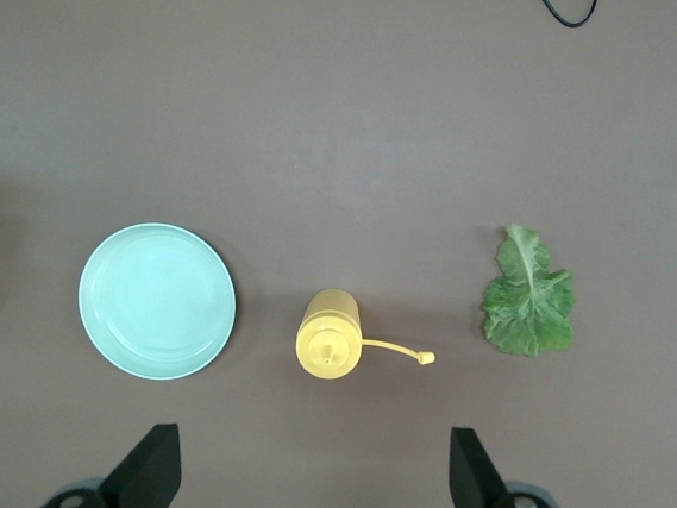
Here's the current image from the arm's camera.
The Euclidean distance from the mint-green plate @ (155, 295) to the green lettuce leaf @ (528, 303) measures 47.4 cm.
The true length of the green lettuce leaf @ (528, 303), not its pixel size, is 15.6 cm.
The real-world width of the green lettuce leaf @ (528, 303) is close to 10.8 cm.
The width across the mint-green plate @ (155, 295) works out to 19.7 cm.
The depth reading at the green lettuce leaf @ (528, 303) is 57.2 cm.
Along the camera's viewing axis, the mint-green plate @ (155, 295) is 59.1 cm out.
